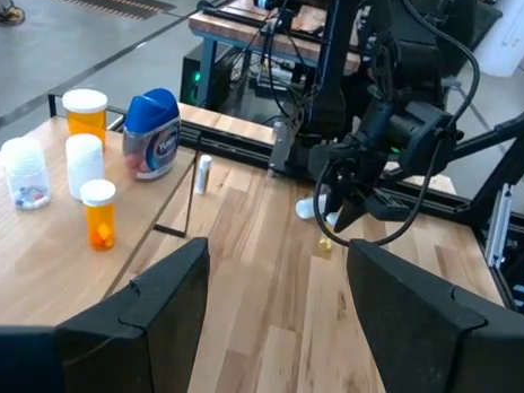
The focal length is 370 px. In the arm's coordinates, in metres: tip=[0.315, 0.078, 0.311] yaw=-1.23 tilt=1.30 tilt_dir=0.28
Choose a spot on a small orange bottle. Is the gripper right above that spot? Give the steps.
Small orange bottle: at (97, 190)
Spot straight below the gripper: below the image
Gap right in the image ≈ -0.115 m
Gap up in the image ≈ 0.163 m
Image right, in the arm's axes = (cos(yaw), sin(yaw)) = (cos(-1.23), sin(-1.23)) = (0.334, -0.942)
Image up, in the arm's axes = (-sin(yaw), cos(yaw)) = (0.942, 0.334)
Move = gap right × image right + gap up × image up = -0.115 × (0.334, -0.942) + 0.163 × (0.942, 0.334) = (0.115, 0.163) m
New position = tip + move = (0.315, 0.078) + (0.115, 0.163) = (0.430, 0.241) m
Distance to move = √(0.115² + 0.163²) = 0.199 m
Lined up (within 0.02 m)? 0.199 ≥ 0.02, so no
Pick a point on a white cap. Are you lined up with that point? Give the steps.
White cap: at (83, 101)
Spot straight below the gripper: below the image
Gap right in the image ≈ -0.179 m
Gap up in the image ≈ 0.308 m
Image right, in the arm's axes = (cos(yaw), sin(yaw)) = (cos(-1.23), sin(-1.23)) = (0.334, -0.942)
Image up, in the arm's axes = (-sin(yaw), cos(yaw)) = (0.942, 0.334)
Move = gap right × image right + gap up × image up = -0.179 × (0.334, -0.942) + 0.308 × (0.942, 0.334) = (0.230, 0.271) m
New position = tip + move = (0.315, 0.078) + (0.230, 0.271) = (0.545, 0.349) m
Distance to move = √(0.230² + 0.271²) = 0.355 m
Lined up (within 0.02 m)? 0.355 ≥ 0.02, so no
